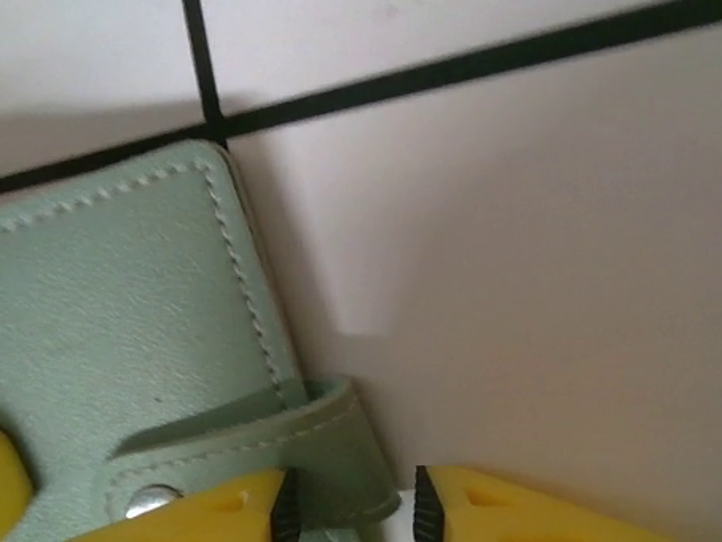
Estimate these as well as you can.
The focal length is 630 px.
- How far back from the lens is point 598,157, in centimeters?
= 7.6
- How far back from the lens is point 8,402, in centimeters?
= 11.4
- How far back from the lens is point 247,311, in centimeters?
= 9.8
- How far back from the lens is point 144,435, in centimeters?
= 10.9
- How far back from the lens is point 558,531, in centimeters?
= 7.0
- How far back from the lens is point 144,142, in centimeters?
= 11.1
